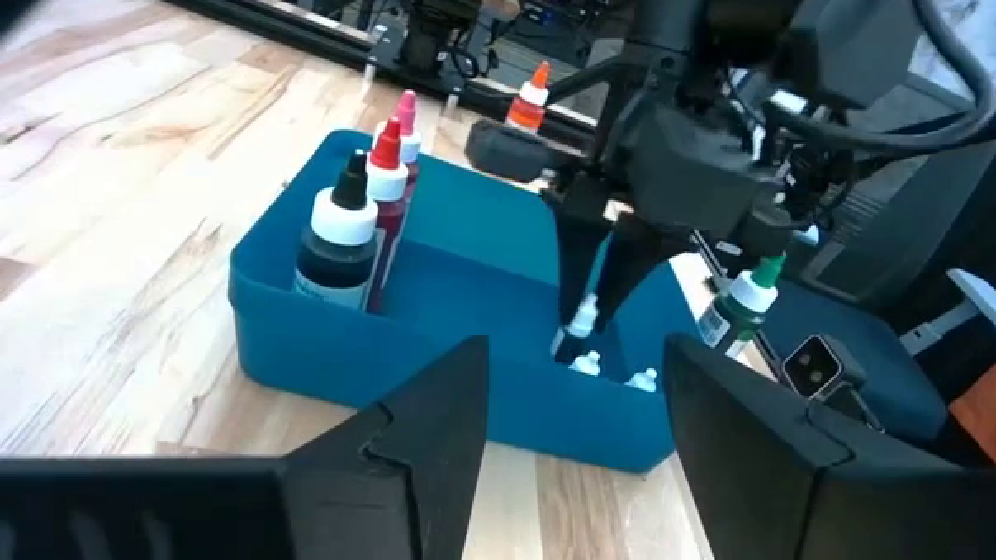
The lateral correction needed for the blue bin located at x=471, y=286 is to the left.
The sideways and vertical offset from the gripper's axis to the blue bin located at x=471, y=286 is 5.6 cm left and 9.4 cm down.
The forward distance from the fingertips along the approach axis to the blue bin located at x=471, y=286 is 27.3 cm.
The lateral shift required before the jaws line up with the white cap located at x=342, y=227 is 9.3 cm left.
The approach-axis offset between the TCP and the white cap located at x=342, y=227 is 12.8 cm.
